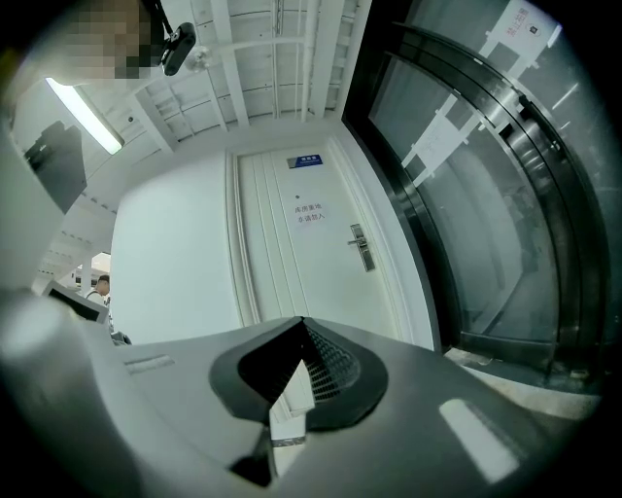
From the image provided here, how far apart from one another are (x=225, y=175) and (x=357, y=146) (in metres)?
1.206

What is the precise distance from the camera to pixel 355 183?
1.073 m

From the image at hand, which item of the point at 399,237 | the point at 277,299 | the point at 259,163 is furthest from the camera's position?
the point at 259,163

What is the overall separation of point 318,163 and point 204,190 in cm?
96.1

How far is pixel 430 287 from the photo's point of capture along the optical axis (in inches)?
32.91

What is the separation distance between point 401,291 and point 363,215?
586 millimetres

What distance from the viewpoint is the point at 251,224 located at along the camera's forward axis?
0.982m

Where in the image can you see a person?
(98, 287)

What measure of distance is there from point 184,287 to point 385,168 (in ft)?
5.772

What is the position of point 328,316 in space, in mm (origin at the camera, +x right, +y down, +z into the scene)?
(120, 441, 850)

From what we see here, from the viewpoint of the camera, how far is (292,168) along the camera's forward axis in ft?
3.704

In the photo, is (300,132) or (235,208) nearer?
(235,208)

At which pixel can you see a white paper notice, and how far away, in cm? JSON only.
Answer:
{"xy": [312, 210], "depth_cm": 103.6}

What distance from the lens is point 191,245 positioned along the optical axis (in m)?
0.865

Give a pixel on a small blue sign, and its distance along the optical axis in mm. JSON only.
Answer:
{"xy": [309, 162], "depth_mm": 1154}

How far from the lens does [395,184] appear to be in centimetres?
103.1

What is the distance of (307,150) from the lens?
47.12 inches

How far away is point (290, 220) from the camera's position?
100.5 cm

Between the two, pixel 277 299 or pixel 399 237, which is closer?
pixel 277 299

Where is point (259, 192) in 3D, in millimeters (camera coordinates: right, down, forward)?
(-385, -406, 1054)
